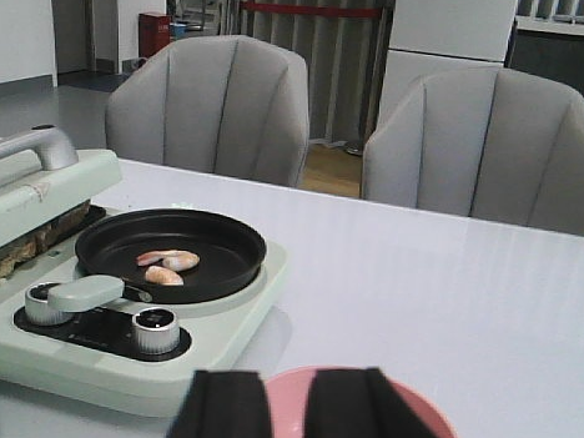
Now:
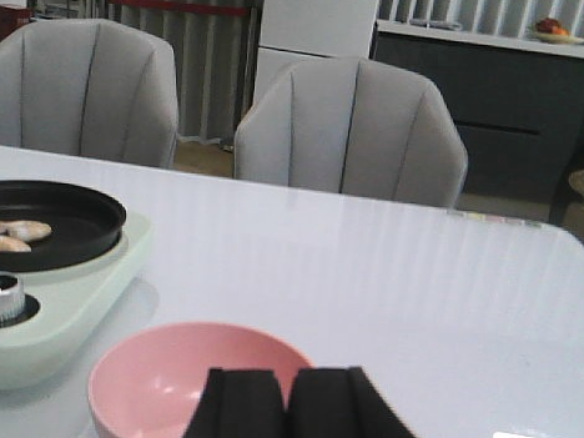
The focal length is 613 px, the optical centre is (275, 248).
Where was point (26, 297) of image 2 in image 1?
[181, 331]
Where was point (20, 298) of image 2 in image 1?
[176, 333]
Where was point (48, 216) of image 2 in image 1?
[195, 245]
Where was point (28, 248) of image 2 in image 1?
[180, 281]
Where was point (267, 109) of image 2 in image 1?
[398, 123]
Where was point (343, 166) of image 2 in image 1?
[476, 180]
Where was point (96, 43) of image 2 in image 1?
[234, 60]
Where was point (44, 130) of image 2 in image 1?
[183, 143]
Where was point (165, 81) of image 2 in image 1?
[297, 96]
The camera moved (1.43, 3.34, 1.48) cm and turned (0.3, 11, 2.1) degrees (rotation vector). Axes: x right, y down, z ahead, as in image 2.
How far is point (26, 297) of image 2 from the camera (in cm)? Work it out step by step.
Same point in image 1: (181, 331)
Lens distortion: small
Corrected for the turn = (181, 331) rotated by (-0.3, -11, -2.1) degrees = (59, 344)
Shift in y = 344 - 297 = 47 px
Pixels from centre = 344 - 248 = 96 px
Depth = (focal length * move down - pixels from centre * move ahead) / shift = (613 * 3.34 - 96 * 1.48) / 47 = (2047.42 - 142.08) / 47 = 1905.34 / 47 = 40.5 cm
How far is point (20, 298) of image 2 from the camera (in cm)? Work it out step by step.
Same point in image 1: (176, 333)
Lens distortion: small
Corrected for the turn = (176, 333) rotated by (-0.3, -11, -2.1) degrees = (53, 347)
Shift in y = 347 - 298 = 49 px
Pixels from centre = 347 - 248 = 99 px
Depth = (focal length * move down - pixels from centre * move ahead) / shift = (613 * 3.34 - 99 * 1.48) / 49 = (2047.42 - 146.52) / 49 = 1900.9 / 49 = 38.8 cm
